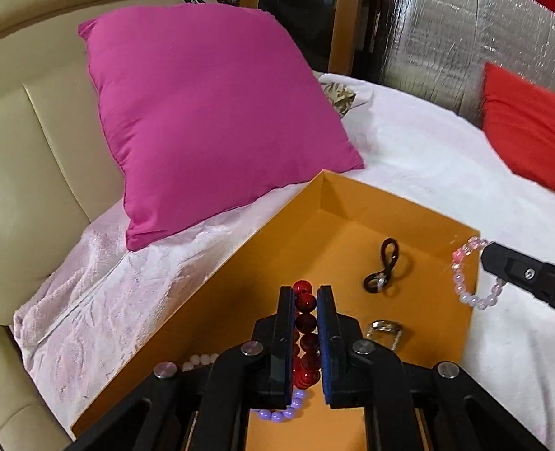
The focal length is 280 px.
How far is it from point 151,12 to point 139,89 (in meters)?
0.149

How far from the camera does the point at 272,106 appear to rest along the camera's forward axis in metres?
0.344

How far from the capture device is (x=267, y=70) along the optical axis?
13.66 inches

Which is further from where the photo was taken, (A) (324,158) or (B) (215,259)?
(A) (324,158)

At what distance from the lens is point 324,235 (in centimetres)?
32.5

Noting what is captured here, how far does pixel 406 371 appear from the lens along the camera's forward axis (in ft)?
0.219

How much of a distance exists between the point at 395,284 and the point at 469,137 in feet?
1.510

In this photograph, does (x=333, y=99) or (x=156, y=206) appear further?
(x=333, y=99)

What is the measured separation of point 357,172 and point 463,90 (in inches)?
28.77

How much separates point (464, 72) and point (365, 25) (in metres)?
0.393

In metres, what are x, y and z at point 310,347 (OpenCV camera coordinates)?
(0.014, 0.052, 0.111)

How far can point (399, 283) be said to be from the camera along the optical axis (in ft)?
0.885

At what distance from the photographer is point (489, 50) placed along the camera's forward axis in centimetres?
60.0

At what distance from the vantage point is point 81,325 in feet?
0.776

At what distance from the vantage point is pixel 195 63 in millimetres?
289

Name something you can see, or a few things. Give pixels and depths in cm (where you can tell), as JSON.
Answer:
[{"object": "red bead bracelet", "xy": [305, 333]}, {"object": "black cord", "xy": [385, 268]}, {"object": "silver ring", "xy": [385, 326]}, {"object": "pink bead bracelet", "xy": [471, 274]}, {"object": "orange box", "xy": [397, 225], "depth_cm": 30.5}]

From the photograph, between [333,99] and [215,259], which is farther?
[333,99]

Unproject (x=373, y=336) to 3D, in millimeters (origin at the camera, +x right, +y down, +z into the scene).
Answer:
(83, 98, 220)
